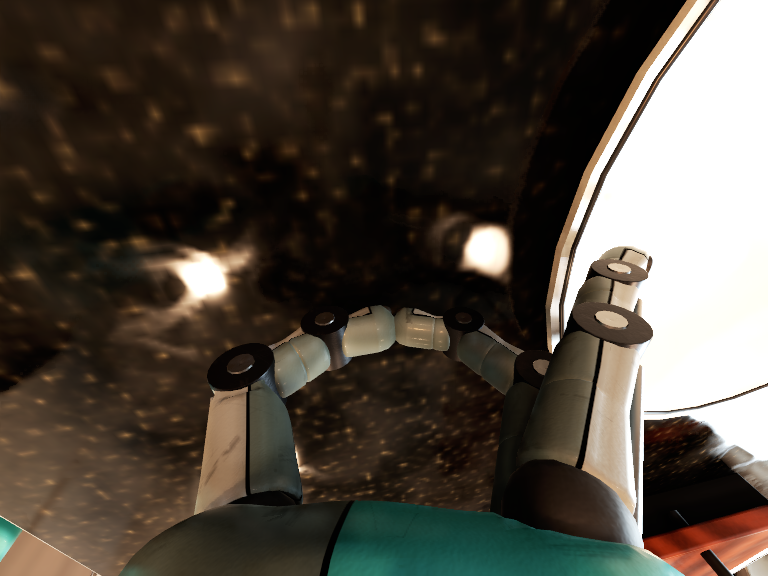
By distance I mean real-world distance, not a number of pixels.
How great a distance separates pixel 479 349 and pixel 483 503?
229mm

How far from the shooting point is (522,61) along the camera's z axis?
0.086 meters

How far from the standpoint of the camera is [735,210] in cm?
12.2

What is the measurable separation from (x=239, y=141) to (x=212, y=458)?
81 millimetres

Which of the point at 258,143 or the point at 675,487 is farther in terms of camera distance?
the point at 675,487

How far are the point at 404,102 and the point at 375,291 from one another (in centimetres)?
6.5

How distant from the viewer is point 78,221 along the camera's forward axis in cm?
8.7

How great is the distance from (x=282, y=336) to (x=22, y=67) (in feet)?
0.323

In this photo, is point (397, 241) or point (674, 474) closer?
point (397, 241)

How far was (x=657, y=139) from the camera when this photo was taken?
9.2cm

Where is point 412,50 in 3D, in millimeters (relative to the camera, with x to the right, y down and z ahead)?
(8, -64, 80)

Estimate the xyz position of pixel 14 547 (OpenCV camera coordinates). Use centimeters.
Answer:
(-132.1, 92.8, 105.9)

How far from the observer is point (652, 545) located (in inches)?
10.00

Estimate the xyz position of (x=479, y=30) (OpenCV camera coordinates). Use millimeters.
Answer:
(26, -70, 81)

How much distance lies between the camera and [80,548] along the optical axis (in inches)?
6.87

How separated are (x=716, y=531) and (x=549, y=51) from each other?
411mm

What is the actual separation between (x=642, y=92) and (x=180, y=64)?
12.0 cm

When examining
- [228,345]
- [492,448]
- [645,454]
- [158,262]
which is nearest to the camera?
[158,262]

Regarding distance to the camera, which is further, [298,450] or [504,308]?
[298,450]

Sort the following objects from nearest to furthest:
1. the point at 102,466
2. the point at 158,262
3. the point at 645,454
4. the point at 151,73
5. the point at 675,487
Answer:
1. the point at 151,73
2. the point at 158,262
3. the point at 102,466
4. the point at 645,454
5. the point at 675,487

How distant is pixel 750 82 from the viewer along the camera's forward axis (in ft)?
0.307

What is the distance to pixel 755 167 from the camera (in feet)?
0.370

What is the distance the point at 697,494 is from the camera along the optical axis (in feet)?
0.998
